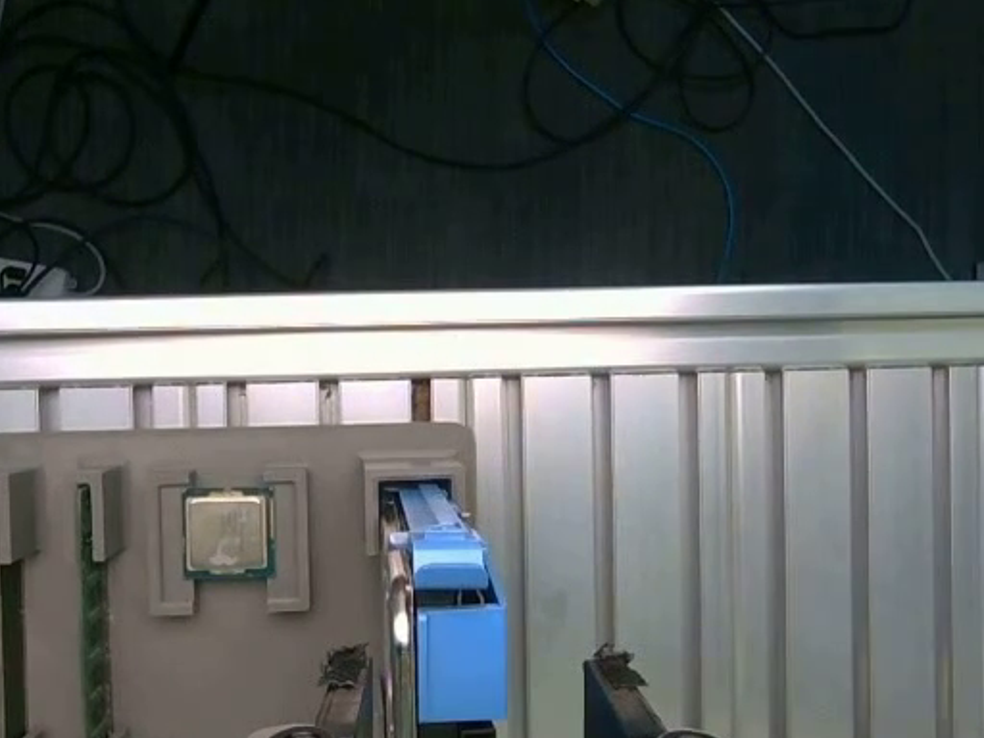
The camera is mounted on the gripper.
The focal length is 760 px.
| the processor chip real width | 3 centimeters |
